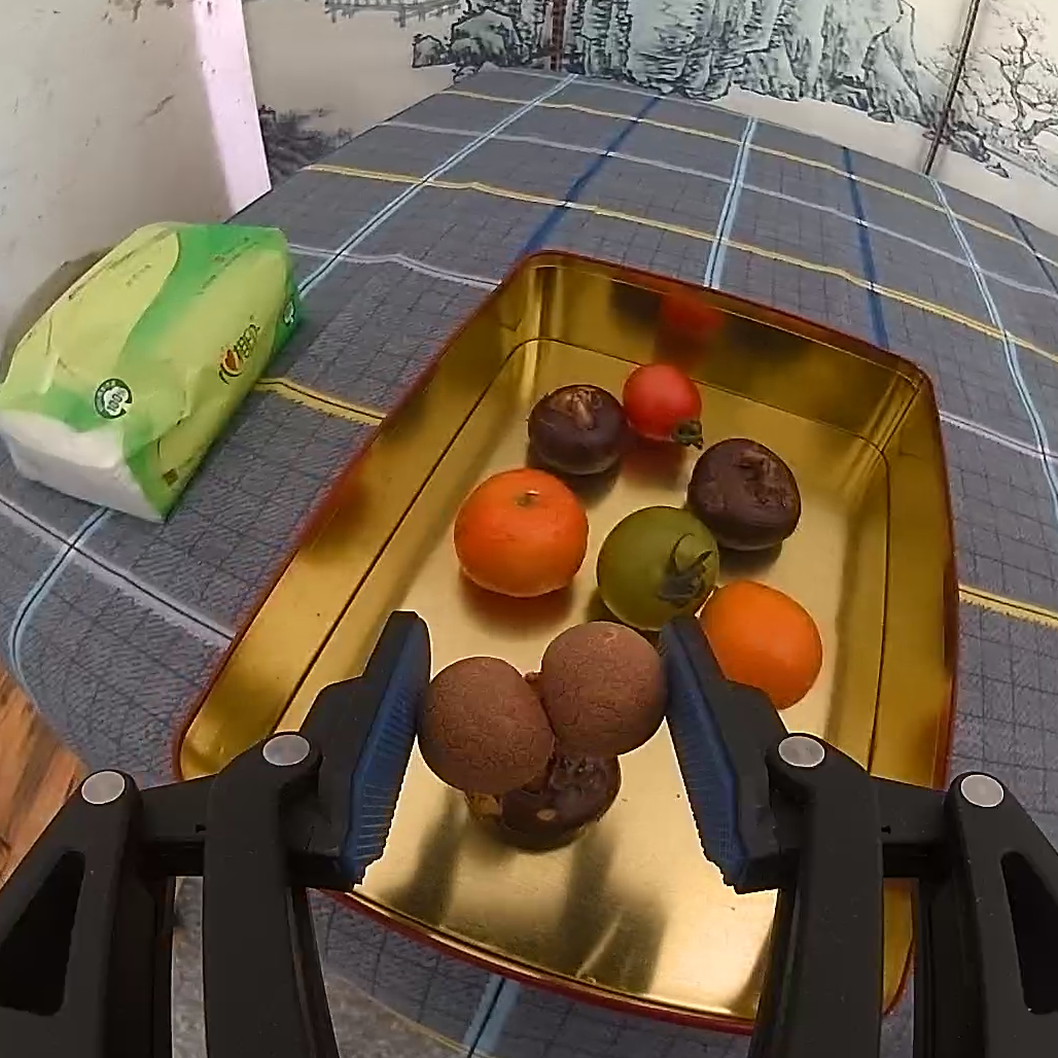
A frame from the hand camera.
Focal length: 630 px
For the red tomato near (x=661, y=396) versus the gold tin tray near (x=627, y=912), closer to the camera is the gold tin tray.
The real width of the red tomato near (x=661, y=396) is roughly 3.0 centimeters.
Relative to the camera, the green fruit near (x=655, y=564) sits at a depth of 17.6 centimeters.
